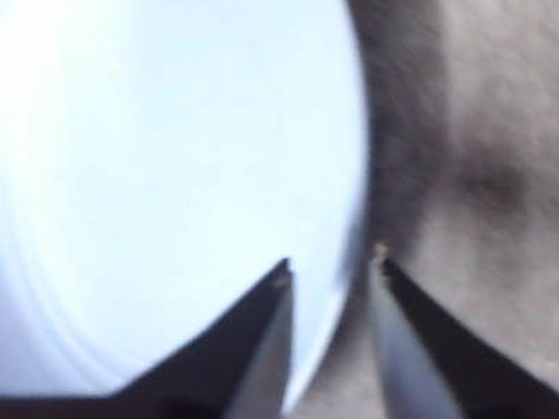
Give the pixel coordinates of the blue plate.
(139, 98)
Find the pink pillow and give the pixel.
I don't see a pink pillow.
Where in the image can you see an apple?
I don't see an apple.
